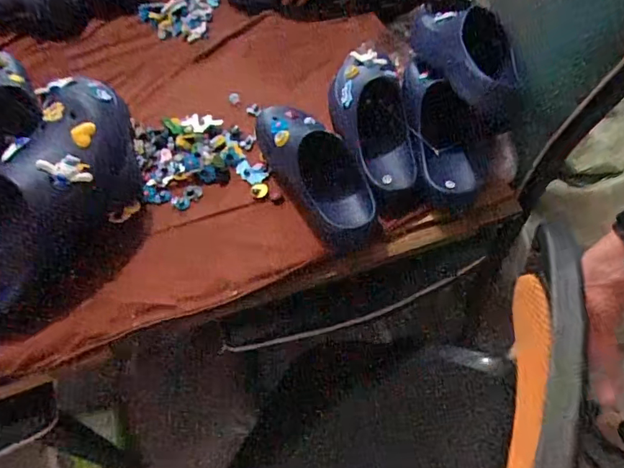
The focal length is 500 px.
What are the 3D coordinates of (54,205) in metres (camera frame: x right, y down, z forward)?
(-0.308, -0.034, 0.614)

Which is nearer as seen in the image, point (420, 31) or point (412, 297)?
point (420, 31)

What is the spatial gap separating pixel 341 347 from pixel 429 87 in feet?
1.395

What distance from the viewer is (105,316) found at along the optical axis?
602 millimetres

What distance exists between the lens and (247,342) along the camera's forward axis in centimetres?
77.5

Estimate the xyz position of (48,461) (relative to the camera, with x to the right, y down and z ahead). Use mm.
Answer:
(-526, 456, 1027)

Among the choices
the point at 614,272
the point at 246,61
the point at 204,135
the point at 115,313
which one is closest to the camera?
the point at 614,272

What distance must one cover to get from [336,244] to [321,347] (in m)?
0.231

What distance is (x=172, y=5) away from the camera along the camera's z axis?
0.937m

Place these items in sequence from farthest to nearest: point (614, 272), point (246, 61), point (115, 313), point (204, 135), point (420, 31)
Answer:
point (246, 61)
point (204, 135)
point (420, 31)
point (115, 313)
point (614, 272)

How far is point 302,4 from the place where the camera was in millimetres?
1028

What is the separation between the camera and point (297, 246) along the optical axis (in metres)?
0.651

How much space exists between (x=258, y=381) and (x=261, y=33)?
1.926 ft

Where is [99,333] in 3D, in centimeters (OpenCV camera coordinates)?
(-24.8, 11.6, 59.7)

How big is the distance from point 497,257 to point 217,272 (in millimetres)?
480

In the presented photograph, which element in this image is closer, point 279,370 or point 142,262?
point 142,262

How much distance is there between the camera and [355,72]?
2.544ft

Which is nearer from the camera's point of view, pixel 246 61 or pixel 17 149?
pixel 17 149

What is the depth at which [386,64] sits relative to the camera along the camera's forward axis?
0.786m

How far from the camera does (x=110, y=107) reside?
2.417ft

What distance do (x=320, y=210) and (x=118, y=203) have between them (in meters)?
0.269

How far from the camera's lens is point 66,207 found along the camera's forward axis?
0.621 meters

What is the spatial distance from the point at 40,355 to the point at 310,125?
17.41 inches
